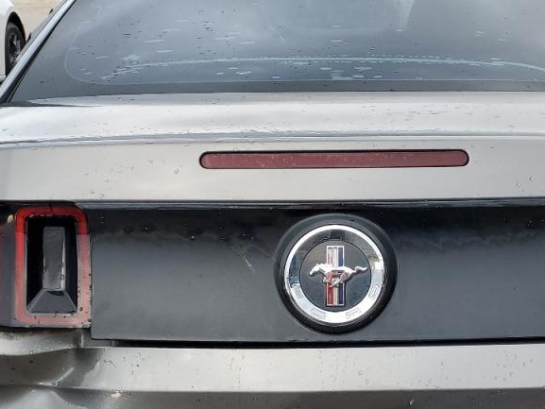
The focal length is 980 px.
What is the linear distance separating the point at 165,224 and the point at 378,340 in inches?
16.1

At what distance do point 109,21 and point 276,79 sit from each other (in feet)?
2.08

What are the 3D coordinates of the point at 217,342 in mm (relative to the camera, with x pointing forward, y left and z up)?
(1661, 92, -233)

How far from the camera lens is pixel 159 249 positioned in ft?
5.57

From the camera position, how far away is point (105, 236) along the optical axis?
1700 millimetres

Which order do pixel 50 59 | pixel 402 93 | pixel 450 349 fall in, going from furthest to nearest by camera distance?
pixel 50 59
pixel 402 93
pixel 450 349

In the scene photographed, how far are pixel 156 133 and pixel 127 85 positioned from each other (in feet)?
1.78

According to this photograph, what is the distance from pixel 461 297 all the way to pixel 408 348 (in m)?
0.13

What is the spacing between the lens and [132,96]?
2.16 m

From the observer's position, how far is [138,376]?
1.64 meters

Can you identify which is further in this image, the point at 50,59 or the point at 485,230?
the point at 50,59

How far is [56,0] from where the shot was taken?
2935 cm

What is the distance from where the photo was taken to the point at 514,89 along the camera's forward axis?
6.99 feet

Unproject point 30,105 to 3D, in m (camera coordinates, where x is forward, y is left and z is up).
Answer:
(2.21, 0.53, 0.22)

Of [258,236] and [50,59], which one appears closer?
[258,236]

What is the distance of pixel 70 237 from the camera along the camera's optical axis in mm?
1720

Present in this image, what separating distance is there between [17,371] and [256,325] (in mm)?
413

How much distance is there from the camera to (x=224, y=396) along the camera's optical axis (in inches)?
63.6

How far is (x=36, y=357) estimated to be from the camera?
1678mm

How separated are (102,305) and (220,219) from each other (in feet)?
0.82

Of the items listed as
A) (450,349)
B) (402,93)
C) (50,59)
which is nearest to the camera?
(450,349)

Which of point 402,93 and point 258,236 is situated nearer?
point 258,236

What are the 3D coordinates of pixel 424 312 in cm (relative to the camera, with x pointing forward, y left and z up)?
(165, -26, -18)
